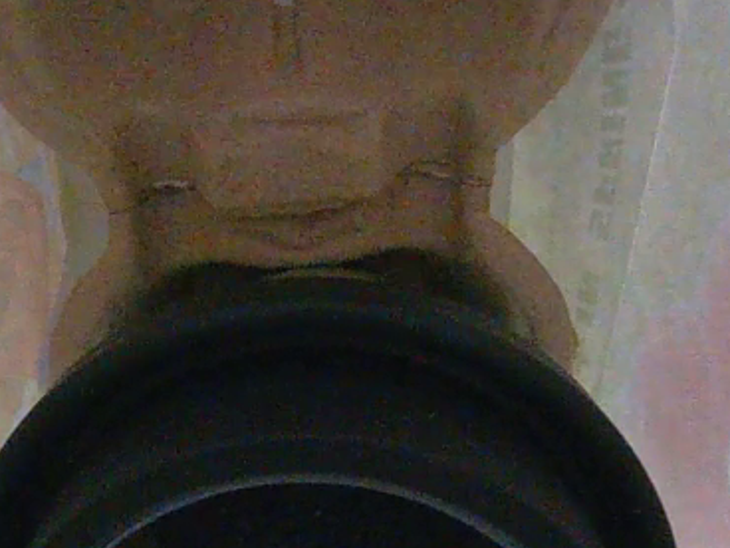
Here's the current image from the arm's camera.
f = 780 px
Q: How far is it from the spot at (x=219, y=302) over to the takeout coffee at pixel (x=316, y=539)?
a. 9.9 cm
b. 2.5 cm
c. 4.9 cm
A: b
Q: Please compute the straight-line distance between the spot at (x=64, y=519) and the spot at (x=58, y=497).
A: 0.7 cm
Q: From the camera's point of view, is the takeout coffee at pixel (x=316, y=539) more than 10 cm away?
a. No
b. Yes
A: a
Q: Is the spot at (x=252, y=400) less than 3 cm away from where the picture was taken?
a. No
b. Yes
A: a
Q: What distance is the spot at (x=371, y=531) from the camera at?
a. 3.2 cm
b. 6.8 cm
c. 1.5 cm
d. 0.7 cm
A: b
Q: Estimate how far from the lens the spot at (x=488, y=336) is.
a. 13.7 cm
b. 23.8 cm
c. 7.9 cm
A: c
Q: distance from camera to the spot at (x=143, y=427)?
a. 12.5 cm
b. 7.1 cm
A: b
